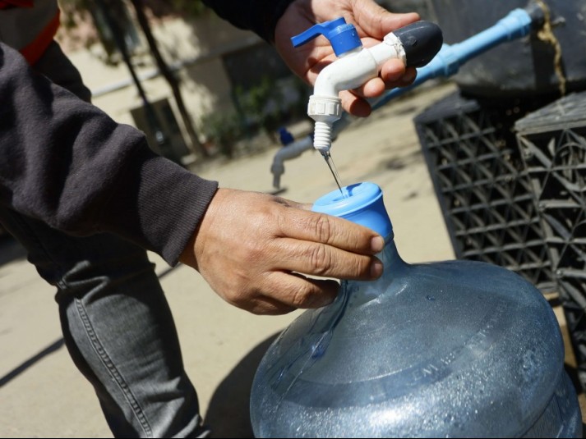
Input: How far is the black plastic crate at (483,186) away from the white plastic faucet at (359,66)? No need to be exact.
Output: The distance separating the black plastic crate at (483,186) and the white plastic faucet at (359,66) is roughly 553 mm.
Input: How far is the spot at pixel (128,253) away from the blue pipe at (464,51)? No need to be exact.
Output: The distance separating the spot at pixel (128,253) and the blue pipe at (464,51) is roughly 411 mm.
Input: How far is the spot at pixel (534,152) away from the spot at pixel (286,230)? No need to be exact.
Output: The distance separating the spot at pixel (534,152) and the spot at pixel (286,230) is roughly 397 mm.
Input: What's the depth of the blue pipe at (464,51) in this frame? No need to be exact.
Output: The blue pipe at (464,51) appears at a camera distance of 986 mm.
Input: Is the white plastic faucet at (359,66) at less than 300 mm from the camera? Reply YES or NO.
Output: NO
